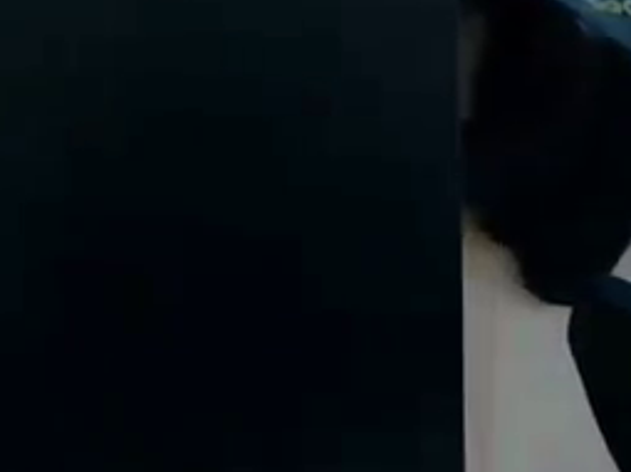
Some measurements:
Input: Has the spot at (70, 233) got more than 2 inches of space between it and the camera? (yes/no)
Output: Yes
Input: Distance of the spot at (204, 124) from the lens, in inches? Use a full sentence.
Output: The spot at (204, 124) is at a depth of 3.2 inches.
Input: What's the distance to the spot at (21, 233) from the camera position, in inches? Use a full sentence.
Output: The distance from the camera to the spot at (21, 233) is 3.1 inches.
Input: How much distance separates the camera from the spot at (199, 70), in inches? Use a full sentence.
Output: The spot at (199, 70) has a depth from the camera of 3.1 inches.
Input: From the camera's point of view, is the spot at (360, 137) more than 5.9 inches away? (yes/no)
Output: No
Input: depth of the spot at (251, 119)
Use inches. Use a full sentence.
Output: Measured from the camera, the spot at (251, 119) is 3.2 inches away.
Input: Where along the depth axis is the spot at (23, 48), counting from the camera, in inches? Use a full sentence.
Output: The range from the camera to the spot at (23, 48) is 3.0 inches.
